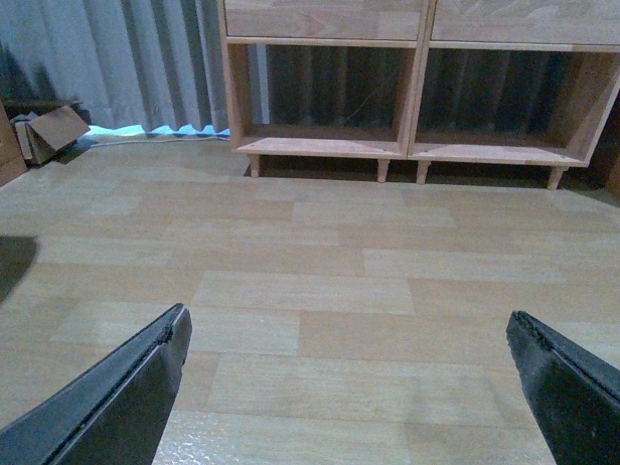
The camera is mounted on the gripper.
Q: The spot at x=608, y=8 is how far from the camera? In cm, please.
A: approx. 107.4 centimeters
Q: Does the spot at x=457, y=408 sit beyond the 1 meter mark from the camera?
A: no
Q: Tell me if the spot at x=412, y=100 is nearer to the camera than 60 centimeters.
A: no
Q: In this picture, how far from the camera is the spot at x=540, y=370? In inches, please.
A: approx. 3.4 inches
